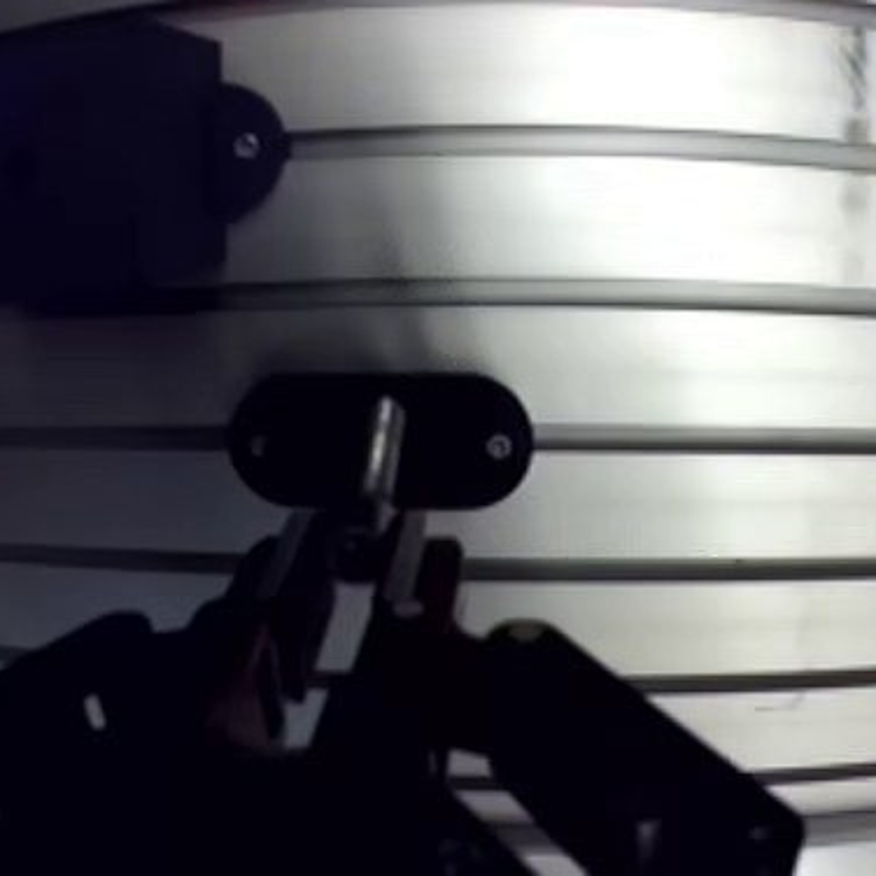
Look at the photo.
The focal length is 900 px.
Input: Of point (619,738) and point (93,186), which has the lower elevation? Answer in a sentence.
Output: Of point (619,738) and point (93,186), point (93,186) is lower.
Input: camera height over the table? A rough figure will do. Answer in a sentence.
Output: The camera is 290 millimeters above the table.
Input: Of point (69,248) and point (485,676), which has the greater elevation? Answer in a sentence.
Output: Of point (69,248) and point (485,676), point (485,676) is higher.
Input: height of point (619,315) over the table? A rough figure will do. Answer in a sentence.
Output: Measured up from the table, point (619,315) is at 0 millimeters.
